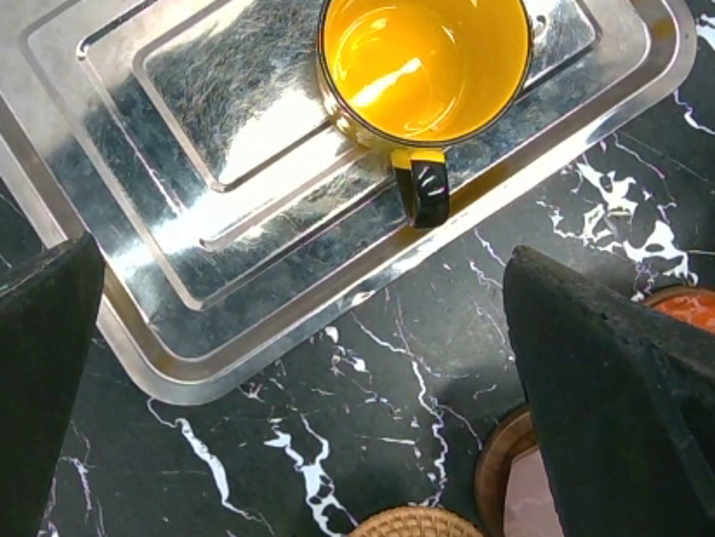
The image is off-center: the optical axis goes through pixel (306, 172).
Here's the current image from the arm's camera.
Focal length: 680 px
Operator: Describe the yellow cup's position with the gripper's fingertips as the reference point: three values x, y, z in inches, camera axes x right, y down, z forward.
Robot: 2.5, -3.7, 8.1
